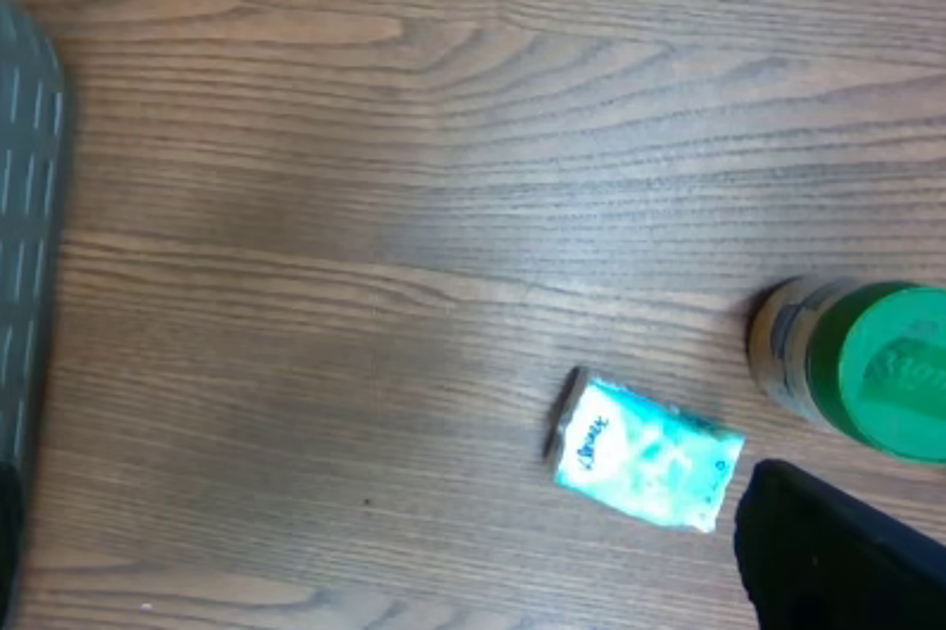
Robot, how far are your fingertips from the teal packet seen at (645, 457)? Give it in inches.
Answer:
roughly 11.2 in
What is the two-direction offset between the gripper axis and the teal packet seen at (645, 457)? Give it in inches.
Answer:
right by 4.8 in and down by 6.9 in
